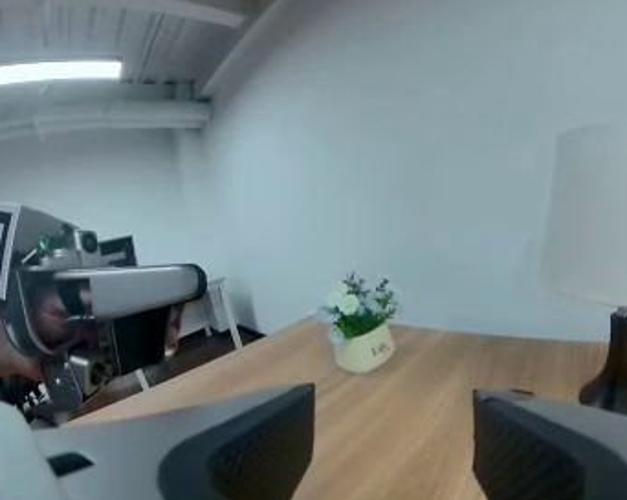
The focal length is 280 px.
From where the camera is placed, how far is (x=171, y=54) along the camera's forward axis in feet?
6.257

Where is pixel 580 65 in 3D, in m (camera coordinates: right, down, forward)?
(0.632, -0.490, 0.413)

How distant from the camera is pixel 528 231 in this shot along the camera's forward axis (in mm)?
640

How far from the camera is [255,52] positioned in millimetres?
1521

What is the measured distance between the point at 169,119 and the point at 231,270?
1282 millimetres

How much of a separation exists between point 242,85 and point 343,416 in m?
1.922

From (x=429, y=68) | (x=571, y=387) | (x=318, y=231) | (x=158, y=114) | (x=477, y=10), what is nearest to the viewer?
(x=571, y=387)

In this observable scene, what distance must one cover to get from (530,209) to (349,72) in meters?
0.880

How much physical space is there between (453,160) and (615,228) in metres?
0.765

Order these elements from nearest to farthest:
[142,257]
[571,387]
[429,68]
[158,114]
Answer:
[571,387], [429,68], [158,114], [142,257]

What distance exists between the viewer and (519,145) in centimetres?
60.7

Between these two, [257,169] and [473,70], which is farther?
[257,169]

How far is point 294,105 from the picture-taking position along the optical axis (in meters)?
1.331

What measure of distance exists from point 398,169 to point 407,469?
92.9 centimetres

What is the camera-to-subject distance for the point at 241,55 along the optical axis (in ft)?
5.375

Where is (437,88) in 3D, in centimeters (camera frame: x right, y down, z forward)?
(37.3, -53.1, 76.4)

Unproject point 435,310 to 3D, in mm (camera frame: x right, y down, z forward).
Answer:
(450, 232, 960)

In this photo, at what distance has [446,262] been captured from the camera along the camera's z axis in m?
0.884

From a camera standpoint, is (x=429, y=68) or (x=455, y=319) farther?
(x=455, y=319)

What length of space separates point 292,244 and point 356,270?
0.476 m

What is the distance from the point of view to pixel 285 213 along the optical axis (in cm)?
157.4

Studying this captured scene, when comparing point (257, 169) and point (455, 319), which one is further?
point (257, 169)

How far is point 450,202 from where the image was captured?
0.826 metres
